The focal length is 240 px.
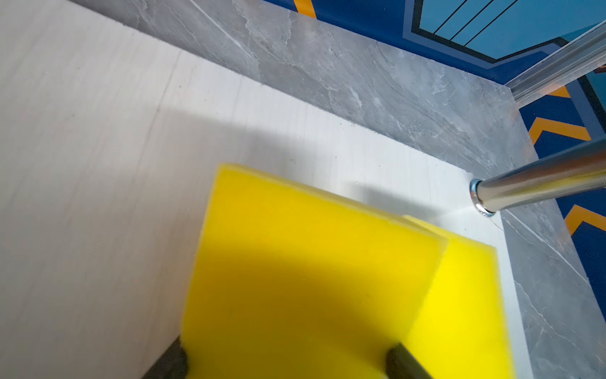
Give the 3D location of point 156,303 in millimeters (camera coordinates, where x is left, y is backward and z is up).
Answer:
(59, -92, -42)

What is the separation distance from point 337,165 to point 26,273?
0.487 ft

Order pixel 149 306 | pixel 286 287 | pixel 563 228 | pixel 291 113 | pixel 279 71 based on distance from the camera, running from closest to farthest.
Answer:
pixel 286 287, pixel 149 306, pixel 291 113, pixel 279 71, pixel 563 228

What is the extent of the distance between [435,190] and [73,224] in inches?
8.51

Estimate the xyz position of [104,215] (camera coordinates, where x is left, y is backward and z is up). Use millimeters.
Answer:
(81, -93, -10)

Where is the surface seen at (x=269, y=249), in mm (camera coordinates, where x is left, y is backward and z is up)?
(10, -69, -16)

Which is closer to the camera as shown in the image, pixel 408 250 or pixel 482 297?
pixel 408 250

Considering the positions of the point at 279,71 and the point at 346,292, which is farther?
the point at 279,71

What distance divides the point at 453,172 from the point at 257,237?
19.9cm

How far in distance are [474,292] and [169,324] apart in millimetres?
149

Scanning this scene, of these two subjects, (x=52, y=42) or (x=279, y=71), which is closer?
(x=52, y=42)

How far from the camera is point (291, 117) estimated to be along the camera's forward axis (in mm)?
153

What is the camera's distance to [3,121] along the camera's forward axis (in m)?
0.09

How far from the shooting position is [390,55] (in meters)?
0.35

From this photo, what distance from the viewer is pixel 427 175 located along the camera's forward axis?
0.636ft

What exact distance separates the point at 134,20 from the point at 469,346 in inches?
12.15

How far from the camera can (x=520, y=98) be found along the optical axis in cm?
52.5

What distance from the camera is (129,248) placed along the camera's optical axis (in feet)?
0.31

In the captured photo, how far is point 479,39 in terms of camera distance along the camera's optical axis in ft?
1.36

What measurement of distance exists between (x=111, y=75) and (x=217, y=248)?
0.10 metres

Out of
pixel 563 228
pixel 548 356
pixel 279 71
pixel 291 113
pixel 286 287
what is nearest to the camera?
pixel 286 287

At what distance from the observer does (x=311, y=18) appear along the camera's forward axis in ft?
0.98

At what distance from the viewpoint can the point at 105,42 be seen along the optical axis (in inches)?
4.56
